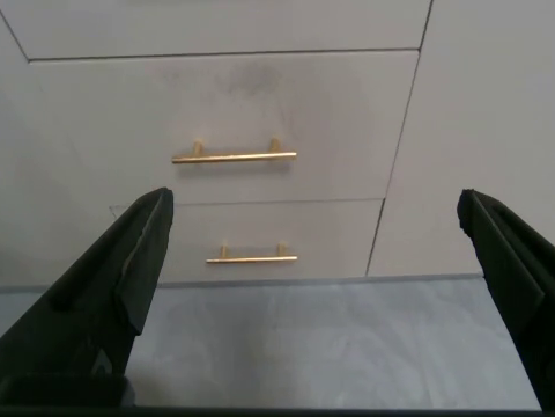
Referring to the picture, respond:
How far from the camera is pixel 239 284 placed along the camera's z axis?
2.609 ft

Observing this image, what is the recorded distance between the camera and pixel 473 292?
784mm

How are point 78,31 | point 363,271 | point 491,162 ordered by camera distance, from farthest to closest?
point 363,271, point 491,162, point 78,31

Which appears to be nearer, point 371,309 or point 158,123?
point 158,123

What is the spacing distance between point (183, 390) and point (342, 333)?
1.010ft

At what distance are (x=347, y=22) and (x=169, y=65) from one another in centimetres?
18.2

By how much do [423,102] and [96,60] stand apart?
1.158 ft

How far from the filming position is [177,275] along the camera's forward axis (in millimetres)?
707

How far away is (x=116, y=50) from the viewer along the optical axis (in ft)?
1.236

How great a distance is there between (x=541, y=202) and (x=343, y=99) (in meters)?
0.382

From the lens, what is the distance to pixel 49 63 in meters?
0.388

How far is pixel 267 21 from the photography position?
35.5 centimetres

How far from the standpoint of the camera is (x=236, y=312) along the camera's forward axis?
29.87 inches

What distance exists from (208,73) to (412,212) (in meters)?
0.366

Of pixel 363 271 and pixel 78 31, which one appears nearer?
pixel 78 31

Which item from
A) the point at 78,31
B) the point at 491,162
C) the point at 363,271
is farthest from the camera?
the point at 363,271

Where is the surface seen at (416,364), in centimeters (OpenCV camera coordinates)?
(25.8, 28.8, 68.9)

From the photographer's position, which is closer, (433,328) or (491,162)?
(491,162)

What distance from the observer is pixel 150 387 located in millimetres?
673

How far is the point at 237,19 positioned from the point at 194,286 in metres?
0.573

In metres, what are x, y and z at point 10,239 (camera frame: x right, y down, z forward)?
(-0.427, 0.049, 0.620)

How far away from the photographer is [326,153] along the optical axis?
1.587 feet

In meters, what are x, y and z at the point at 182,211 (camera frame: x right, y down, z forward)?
(-0.141, 0.004, 0.568)
